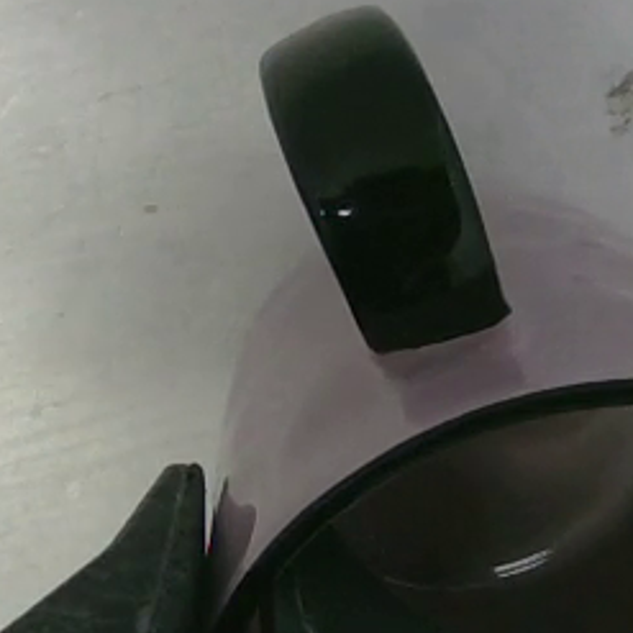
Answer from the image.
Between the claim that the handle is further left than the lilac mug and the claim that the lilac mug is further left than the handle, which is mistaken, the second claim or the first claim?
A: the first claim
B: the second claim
B
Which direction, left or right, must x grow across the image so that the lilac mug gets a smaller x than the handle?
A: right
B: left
B
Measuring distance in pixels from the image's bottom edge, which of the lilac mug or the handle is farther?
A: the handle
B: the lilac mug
A
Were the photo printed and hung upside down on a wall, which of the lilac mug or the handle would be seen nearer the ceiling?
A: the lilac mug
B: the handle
A
